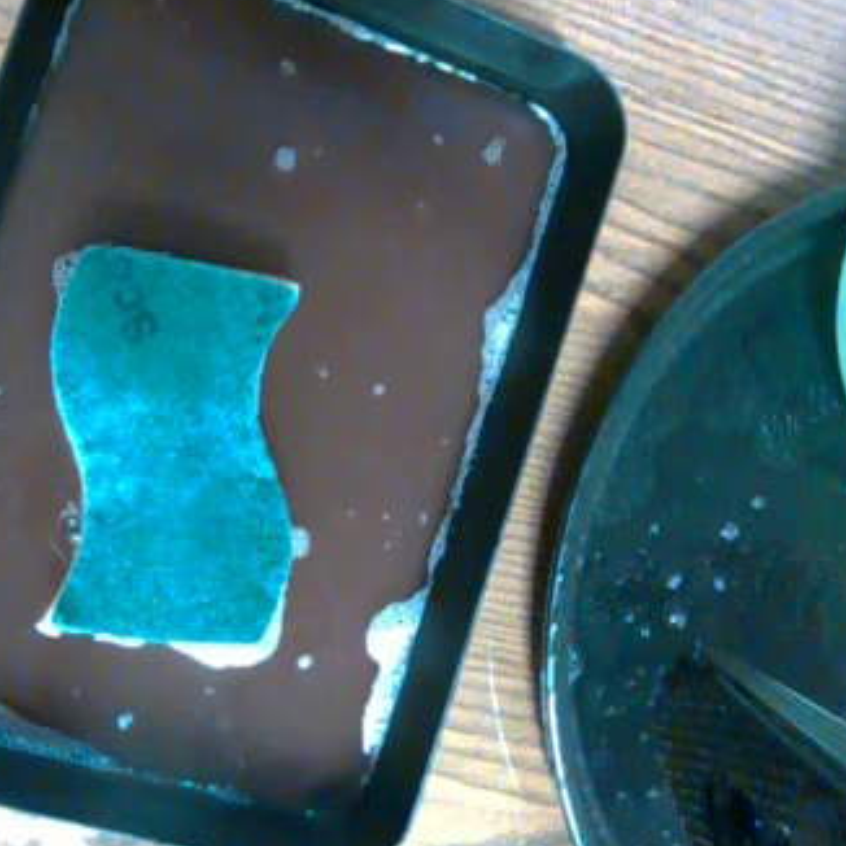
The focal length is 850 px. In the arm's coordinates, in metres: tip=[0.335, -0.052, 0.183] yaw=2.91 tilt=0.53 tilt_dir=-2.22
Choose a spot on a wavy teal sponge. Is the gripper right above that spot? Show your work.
Wavy teal sponge: pixel (172, 447)
Spot straight below the gripper: (172, 509)
Error right in the image ≈ 0.000 m
Error up in the image ≈ 0.019 m
Image right, in the arm's axes = (cos(yaw), sin(yaw)) = (cos(2.91), sin(2.91)) = (-0.973, 0.230)
Image up, in the arm's axes = (-sin(yaw), cos(yaw)) = (-0.230, -0.973)
Move = error right × image right + error up × image up = 0.000 × (-0.973, 0.230) + 0.019 × (-0.230, -0.973) = (-0.004, -0.018) m
Goal = tip + move = (0.335, -0.052) + (-0.004, -0.018) = (0.331, -0.070) m
Distance to move = √((-0.004)² + (-0.018)²) = 0.018 m
Lined up (within 0.02 m)? 0.018 < 0.02, so yes
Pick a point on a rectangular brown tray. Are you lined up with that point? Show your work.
Rectangular brown tray: pixel (325, 229)
Spot straight below the gripper: (172, 509)
Error right in the image ≈ 0.051 m
Error up in the image ≈ 0.092 m
Image right, in the arm's axes = (cos(yaw), sin(yaw)) = (cos(2.91), sin(2.91)) = (-0.973, 0.230)
Image up, in the arm's axes = (-sin(yaw), cos(yaw)) = (-0.230, -0.973)
Move = error right × image right + error up × image up = 0.051 × (-0.973, 0.230) + 0.092 × (-0.230, -0.973) = (-0.071, -0.078) m
Goal = tip + move = (0.335, -0.052) + (-0.071, -0.078) = (0.264, -0.130) m
Distance to move = √((-0.071)² + (-0.078)²) = 0.105 m
Lined up (within 0.02 m)? 0.105 ≥ 0.02, so no
